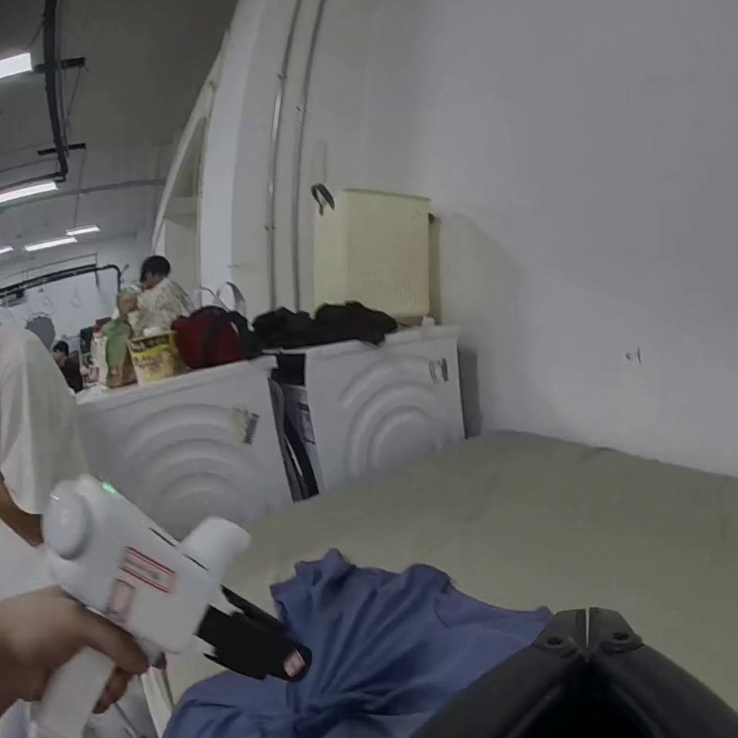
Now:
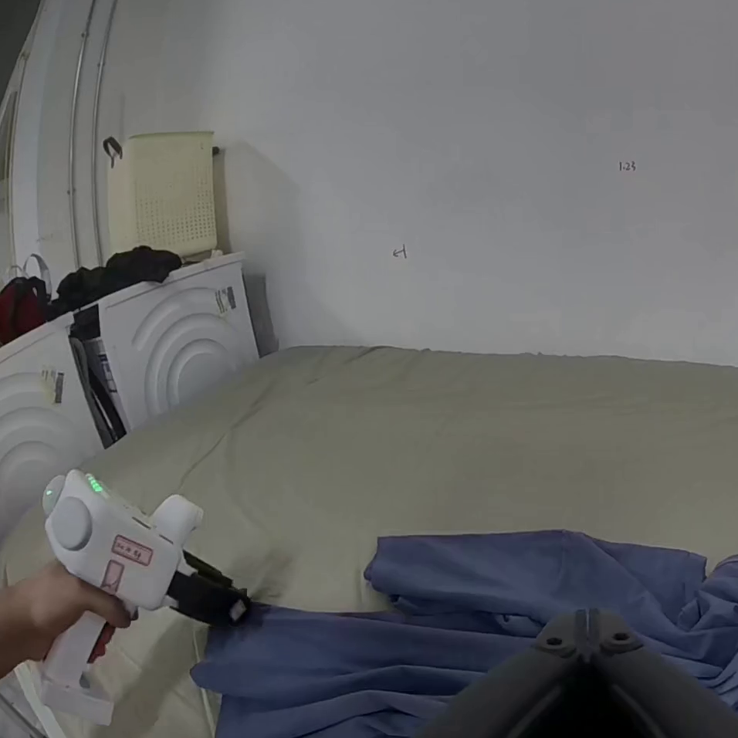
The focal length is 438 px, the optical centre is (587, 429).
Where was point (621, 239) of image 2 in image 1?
out of view
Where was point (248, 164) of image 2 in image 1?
[466, 237]
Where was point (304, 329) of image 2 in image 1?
[517, 414]
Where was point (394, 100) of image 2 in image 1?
[633, 196]
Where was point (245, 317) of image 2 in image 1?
[455, 391]
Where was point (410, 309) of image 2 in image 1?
[638, 415]
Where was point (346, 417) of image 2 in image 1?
[596, 537]
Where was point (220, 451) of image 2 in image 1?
[451, 549]
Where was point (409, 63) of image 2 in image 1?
[649, 159]
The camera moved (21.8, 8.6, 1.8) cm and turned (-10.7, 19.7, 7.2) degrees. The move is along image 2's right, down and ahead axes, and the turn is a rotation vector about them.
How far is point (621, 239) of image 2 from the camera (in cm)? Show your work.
Match in image 1: out of view, so can't triangulate
Estimated depth ≈ 101.7 cm
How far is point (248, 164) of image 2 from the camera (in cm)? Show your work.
Match in image 1: (466, 237)
Lens distortion: too large to triangulate
Estimated depth ≈ 106.9 cm
